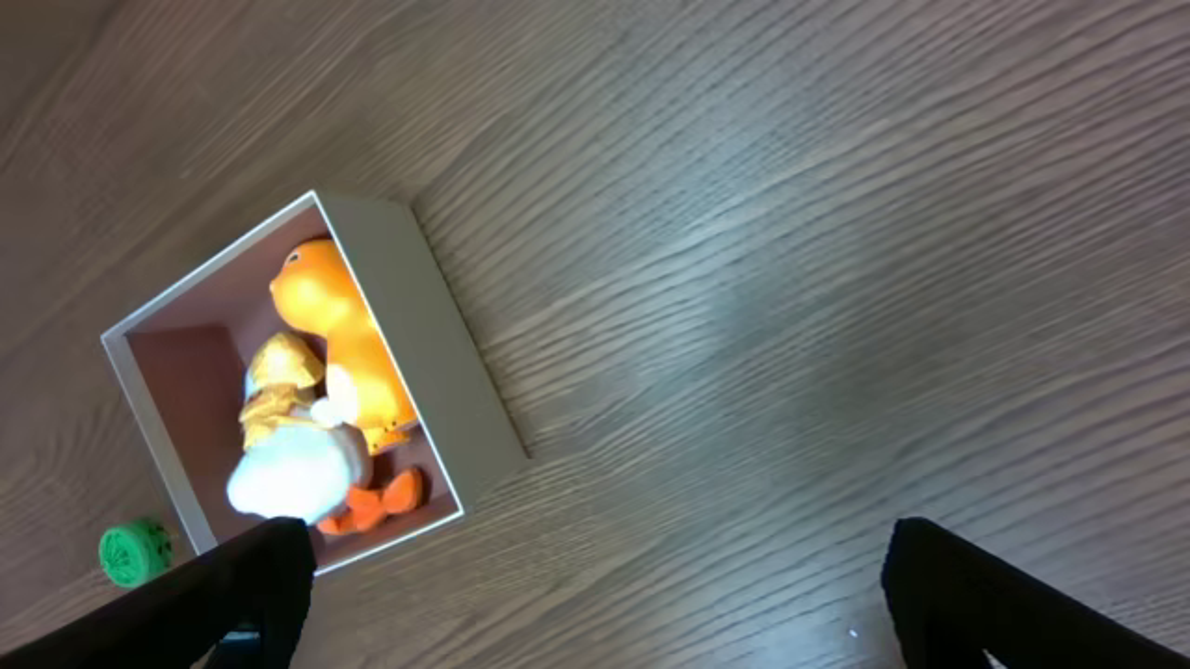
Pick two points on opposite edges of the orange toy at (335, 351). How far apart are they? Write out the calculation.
Actual size ≈ 13.2 cm
Edges: (290, 255), (382, 450)
Size in pixels = √((382 − 290)² + (450 − 255)²) = 216 px
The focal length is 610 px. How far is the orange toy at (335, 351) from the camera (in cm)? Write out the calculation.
Depth = focal length × actual size / size in pixels = 610 × 13.2 / 216 = 37.3 cm
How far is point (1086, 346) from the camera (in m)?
0.305
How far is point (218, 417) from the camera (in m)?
0.421
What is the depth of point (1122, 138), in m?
0.292
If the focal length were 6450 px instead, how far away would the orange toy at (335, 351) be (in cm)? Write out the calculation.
Depth = focal length × actual size / size in pixels = 6450 × 13.2 / 216 = 394.2 cm
